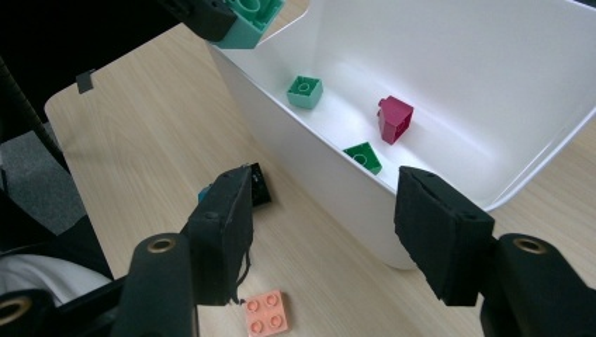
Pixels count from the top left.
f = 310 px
Operator: The small teal brick at 305,91 — depth? (Unit: mm) No need to be exact. Just the number.
Robot: 358
Operator: How wide should I open the fingers to get around the small teal brick at 305,91? (Unit: mm) No need to be exact. Just the number.
Robot: 38
